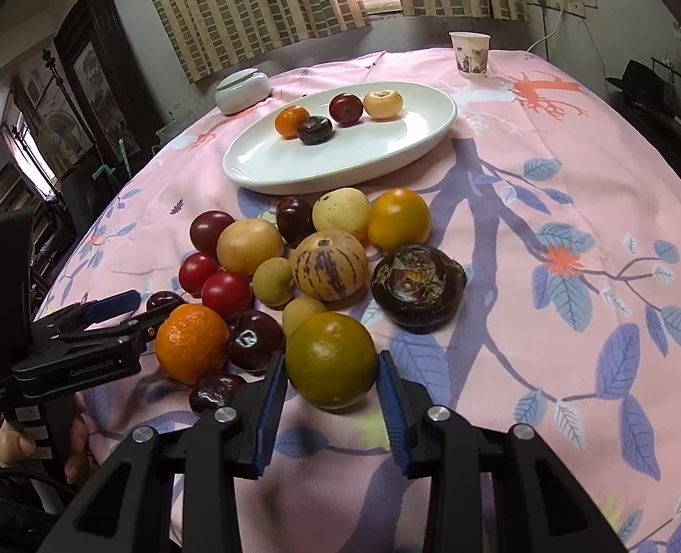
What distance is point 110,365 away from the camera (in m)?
0.108

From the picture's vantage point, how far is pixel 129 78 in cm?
103.4

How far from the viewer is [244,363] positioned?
14.2cm

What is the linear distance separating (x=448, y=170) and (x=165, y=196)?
1.232ft

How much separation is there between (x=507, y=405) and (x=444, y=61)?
2.136 feet

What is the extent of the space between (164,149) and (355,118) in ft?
1.624

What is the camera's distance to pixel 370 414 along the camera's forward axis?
12.0 centimetres

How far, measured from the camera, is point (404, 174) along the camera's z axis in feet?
0.744

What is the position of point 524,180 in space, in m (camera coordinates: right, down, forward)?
(0.146, -0.078, 0.188)

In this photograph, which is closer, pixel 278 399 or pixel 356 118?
pixel 278 399

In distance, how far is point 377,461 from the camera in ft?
0.330

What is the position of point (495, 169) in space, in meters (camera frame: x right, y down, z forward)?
(0.128, -0.089, 0.204)

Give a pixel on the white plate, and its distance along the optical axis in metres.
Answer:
(413,152), 0.202 metres

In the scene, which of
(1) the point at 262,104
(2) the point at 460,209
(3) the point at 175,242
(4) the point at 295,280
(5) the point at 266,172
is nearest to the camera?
(4) the point at 295,280

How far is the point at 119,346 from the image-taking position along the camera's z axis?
0.361 feet

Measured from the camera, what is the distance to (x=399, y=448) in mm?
70

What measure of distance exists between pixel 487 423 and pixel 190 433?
11.3 cm

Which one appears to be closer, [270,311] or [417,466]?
[417,466]
